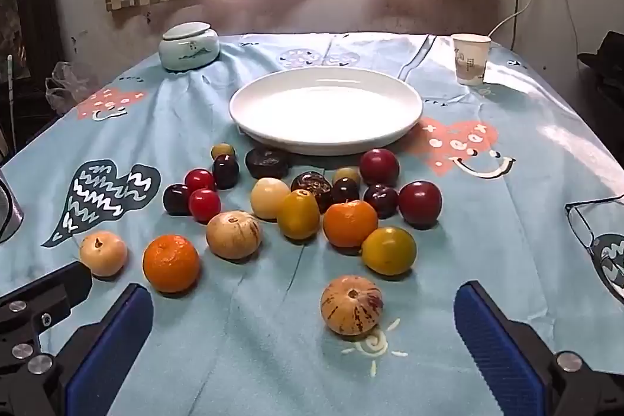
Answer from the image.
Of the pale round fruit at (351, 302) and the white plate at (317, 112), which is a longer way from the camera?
the white plate
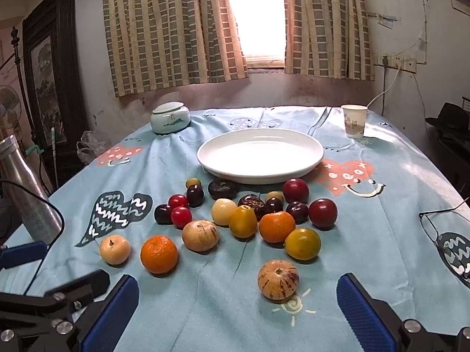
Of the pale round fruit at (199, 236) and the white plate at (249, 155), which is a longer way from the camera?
the white plate
